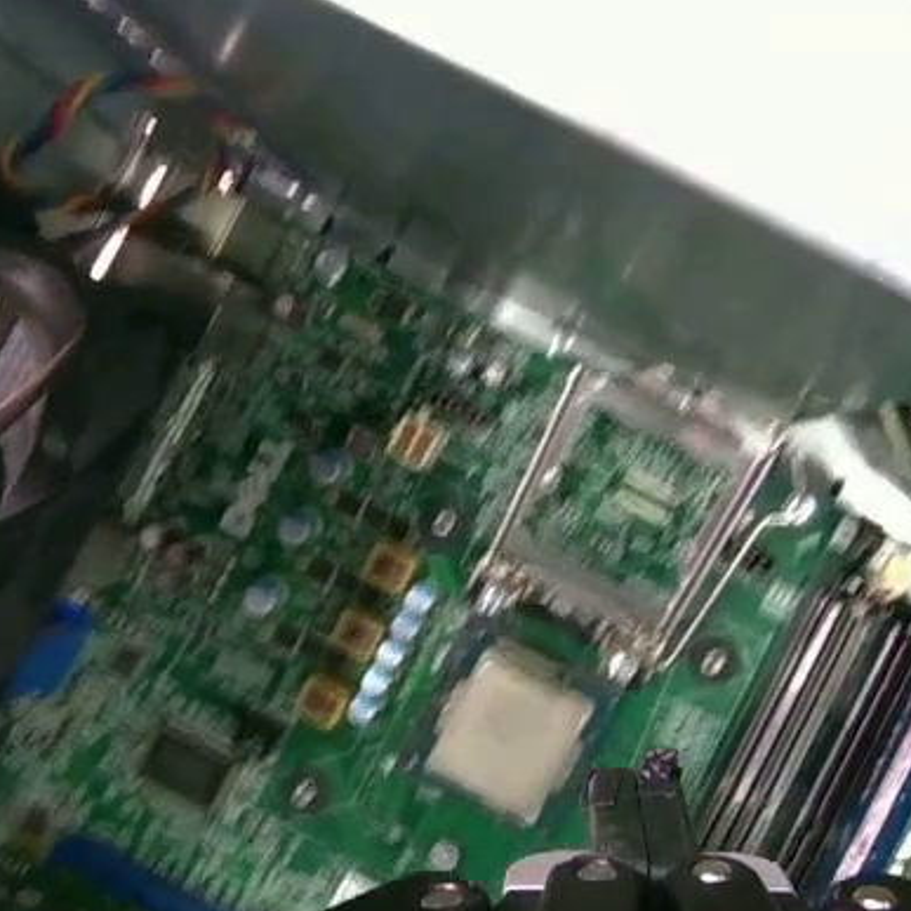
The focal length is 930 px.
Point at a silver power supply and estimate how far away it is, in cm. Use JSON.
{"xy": [770, 76], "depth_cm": 9.2}
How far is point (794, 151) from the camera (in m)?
0.092
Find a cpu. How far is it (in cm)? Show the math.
Pixel: (514, 723)
Opposite edges: (475, 799), (552, 659)
Span in the image = √((552 − 475)² + (799 − 659)²) = 160 px
True span ≈ 3.9 cm
Depth = focal length × true span ÷ span in the image = 930 × 3.9 ÷ 160 = 22.7 cm
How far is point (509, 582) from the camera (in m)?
0.229
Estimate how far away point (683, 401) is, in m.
0.224
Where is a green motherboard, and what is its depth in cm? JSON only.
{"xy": [231, 643], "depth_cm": 23.1}
